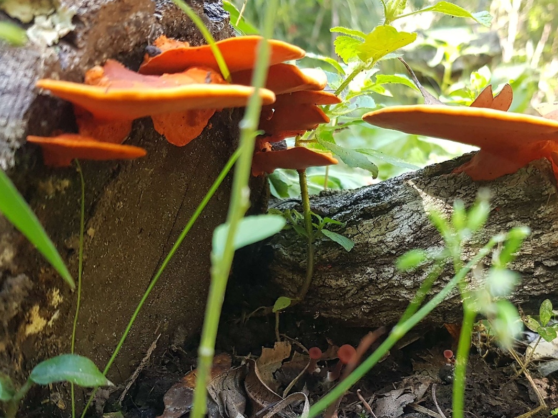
What depth does the camera see the fungus cap at x=206, y=59 at (centimetres)? Answer: 18
Estimate, in the real 3D scene, the distance from the fallen log at x=411, y=228 to the fungus cap at x=206, y=59. In centimetres, please. Answer: 11
I need the length of the fungus cap at x=206, y=59. In centimetres, please. Answer: 5
What distance is the fallen log at x=411, y=228 from the camera at (centimetres)? Answer: 24
